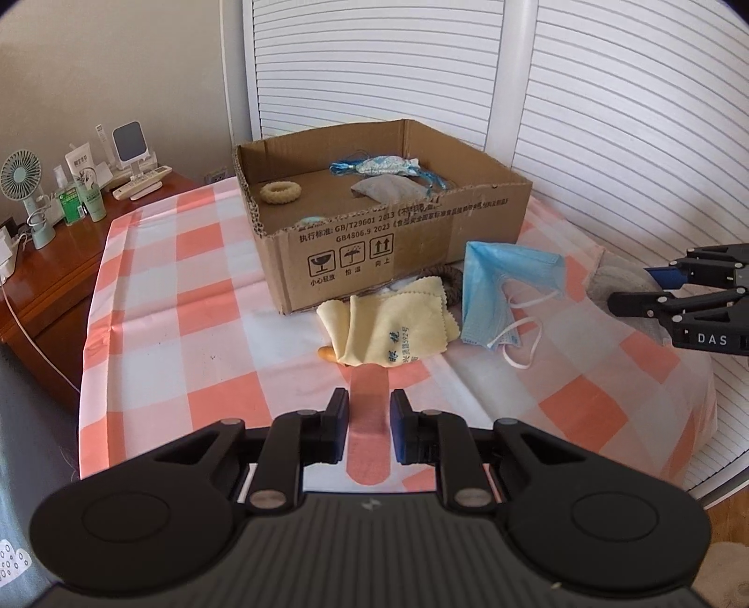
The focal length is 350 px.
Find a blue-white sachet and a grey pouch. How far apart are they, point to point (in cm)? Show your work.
Blue-white sachet: at (382, 165), depth ~ 41.1 cm
Grey pouch: at (385, 190), depth ~ 35.7 cm
Difference across the image ~ 5.5 cm
Depth difference = 41.1 - 35.7 = 5.4 cm
Straight-line distance = sqrt(difference across the image**2 + depth difference**2) = sqrt(5.5**2 + 5.4**2) = 7.7 cm
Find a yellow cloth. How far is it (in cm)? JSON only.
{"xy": [393, 332], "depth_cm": 24.9}
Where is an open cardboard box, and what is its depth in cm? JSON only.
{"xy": [388, 247], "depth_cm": 27.1}
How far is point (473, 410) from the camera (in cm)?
21.9
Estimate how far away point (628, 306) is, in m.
0.197
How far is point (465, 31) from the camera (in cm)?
42.1
